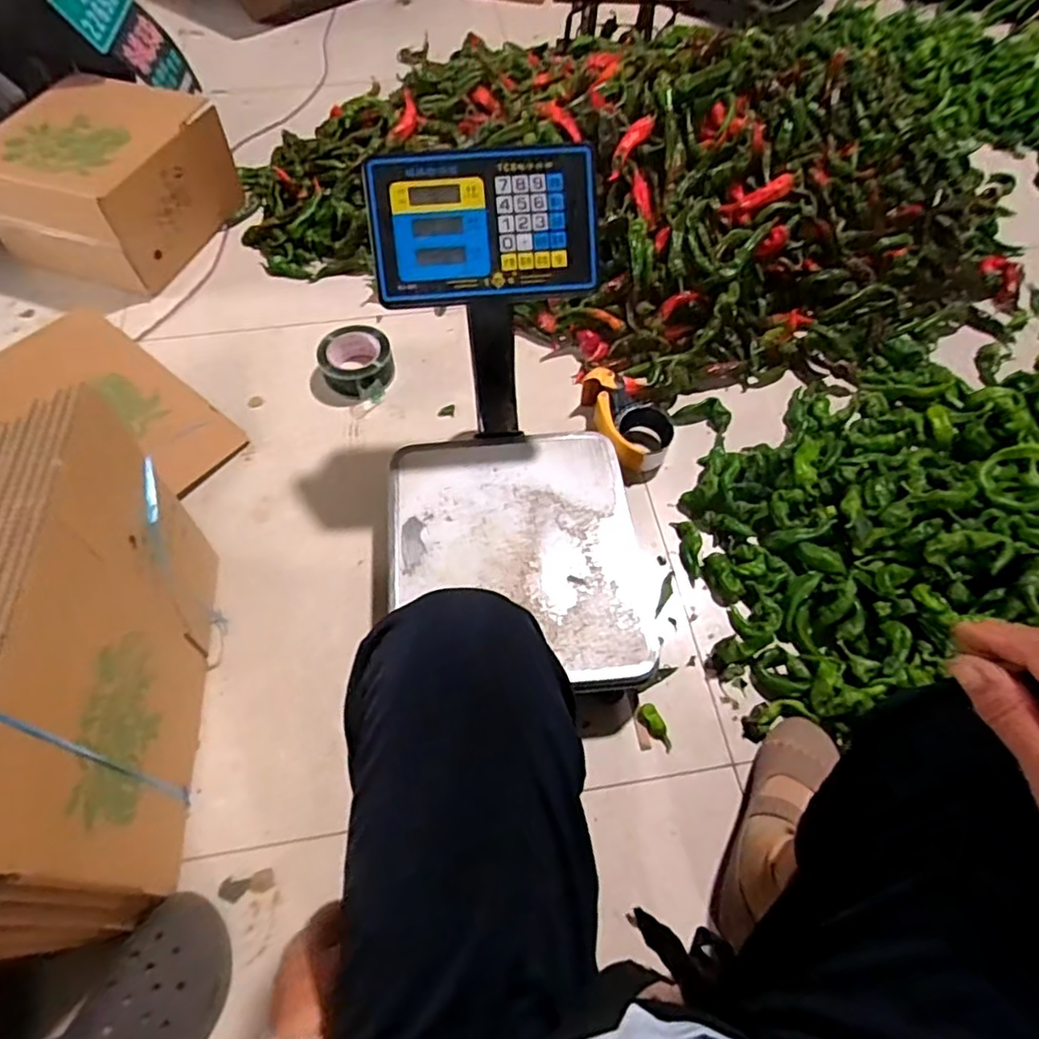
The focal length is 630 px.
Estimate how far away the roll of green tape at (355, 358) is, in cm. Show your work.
Edge pixels: (317, 363), (394, 363)
Real size: about 12.5 cm
Size in pixels = 394 - 317 = 77 px
Distance from the camera = focal length * real size / size in pixels = 630 * 12.5 / 77 = 102.3 cm
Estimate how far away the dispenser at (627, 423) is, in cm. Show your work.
Edge pixels: (590, 370), (659, 469)
Real size: about 18.7 cm
Size in pixels = sqrt((659 - 590)^2 + (469 - 370)^2) = 121 px
Distance from the camera = focal length * real size / size in pixels = 630 * 18.7 / 121 = 97.4 cm
